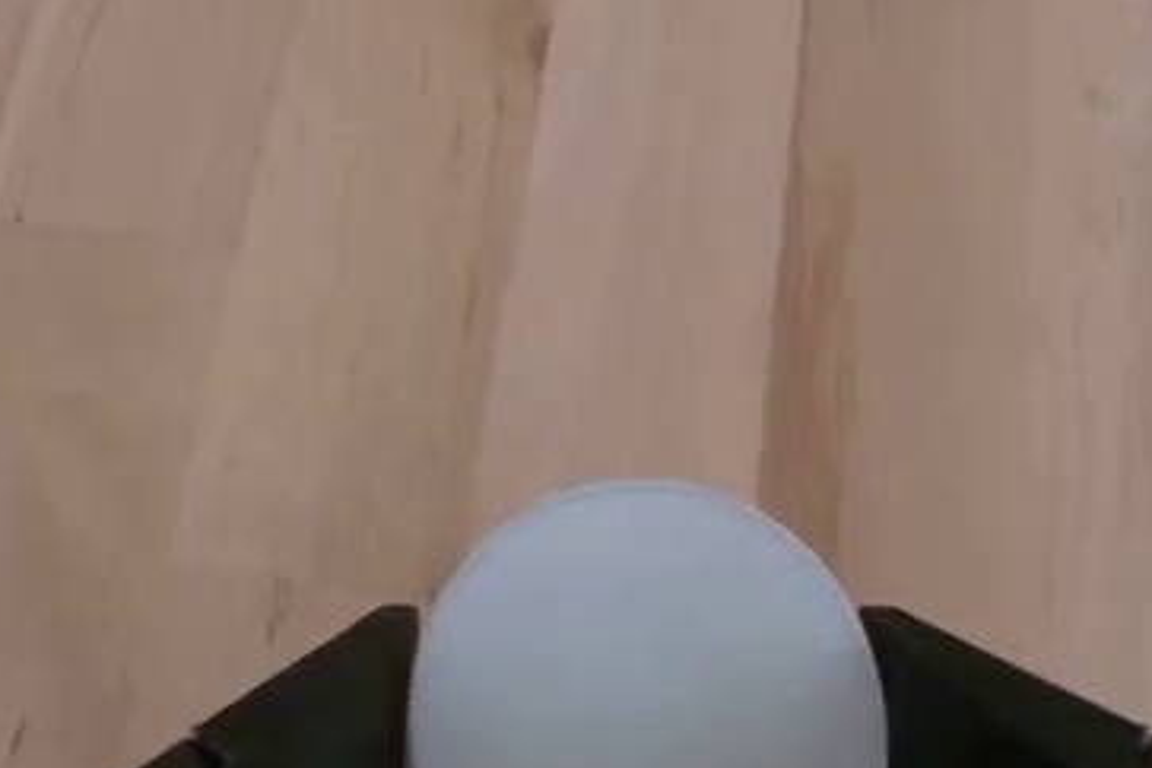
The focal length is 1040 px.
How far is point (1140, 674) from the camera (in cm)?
16.3
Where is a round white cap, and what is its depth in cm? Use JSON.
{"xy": [645, 690], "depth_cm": 9.4}
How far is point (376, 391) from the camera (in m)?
0.170
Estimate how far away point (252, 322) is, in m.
0.172
